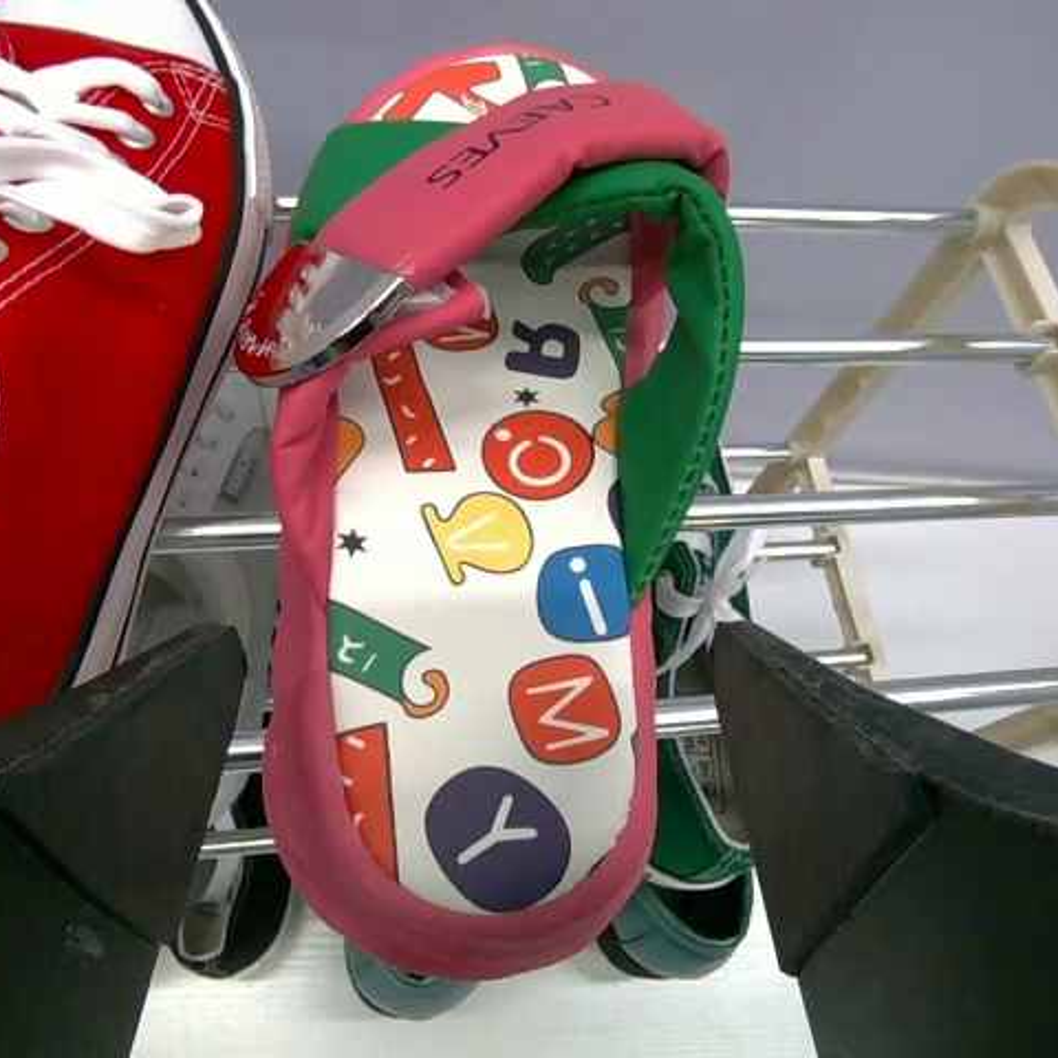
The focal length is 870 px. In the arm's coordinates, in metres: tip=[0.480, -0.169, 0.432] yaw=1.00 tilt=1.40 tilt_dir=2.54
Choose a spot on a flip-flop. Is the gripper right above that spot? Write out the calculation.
Flip-flop: at (474, 549)
Where the gripper would land: (461, 681)
Offset right in the image ≈ 0.002 m
Offset up in the image ≈ 0.030 m
Image right, in the arm's axes = (cos(yaw), sin(yaw)) = (cos(1.00), sin(1.00)) = (0.540, 0.841)
Image up, in the arm's axes = (-sin(yaw), cos(yaw)) = (-0.841, 0.540)
Move = offset right × image right + offset up × image up = 0.002 × (0.540, 0.841) + 0.030 × (-0.841, 0.540) = (-0.024, 0.018) m
Target = tip + move = (0.480, -0.169) + (-0.024, 0.018) = (0.456, -0.151) m
Distance to move = √((-0.024)² + 0.018²) = 0.030 m
Lined up (within 0.02 m)? 0.030 ≥ 0.02, so no
